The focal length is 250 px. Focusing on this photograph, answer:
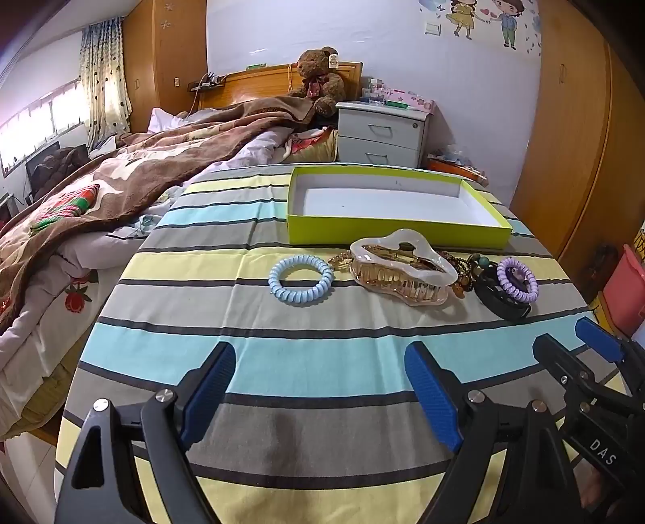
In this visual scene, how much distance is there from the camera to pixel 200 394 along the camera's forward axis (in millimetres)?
74

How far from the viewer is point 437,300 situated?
191mm

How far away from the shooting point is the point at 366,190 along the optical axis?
1.145ft

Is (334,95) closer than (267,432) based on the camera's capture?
No

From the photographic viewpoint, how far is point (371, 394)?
0.464 ft

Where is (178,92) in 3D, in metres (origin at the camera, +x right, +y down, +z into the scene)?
(-1.181, -1.557, 1.390)

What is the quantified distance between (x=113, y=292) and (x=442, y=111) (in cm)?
159.2

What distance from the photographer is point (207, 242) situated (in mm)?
254

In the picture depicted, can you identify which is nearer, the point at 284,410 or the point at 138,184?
the point at 284,410

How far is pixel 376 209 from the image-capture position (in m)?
0.305

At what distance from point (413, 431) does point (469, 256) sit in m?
0.182

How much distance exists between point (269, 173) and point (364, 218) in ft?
0.807

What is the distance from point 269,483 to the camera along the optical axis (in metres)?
0.099

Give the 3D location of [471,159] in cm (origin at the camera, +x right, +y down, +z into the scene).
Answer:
(90.4, -69.6, 114.2)

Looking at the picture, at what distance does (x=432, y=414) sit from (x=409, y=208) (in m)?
0.286

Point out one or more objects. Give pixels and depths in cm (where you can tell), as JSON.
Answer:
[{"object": "black band", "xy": [502, 300]}, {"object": "beaded bracelet", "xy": [464, 274]}, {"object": "blue coil tie", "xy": [300, 279]}, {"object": "striped cloth", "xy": [282, 363], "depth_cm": 15.7}, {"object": "gold chain", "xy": [341, 260]}, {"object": "green tray", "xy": [334, 230], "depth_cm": 23.8}]

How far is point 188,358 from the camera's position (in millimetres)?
154

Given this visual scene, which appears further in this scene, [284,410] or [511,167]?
[511,167]
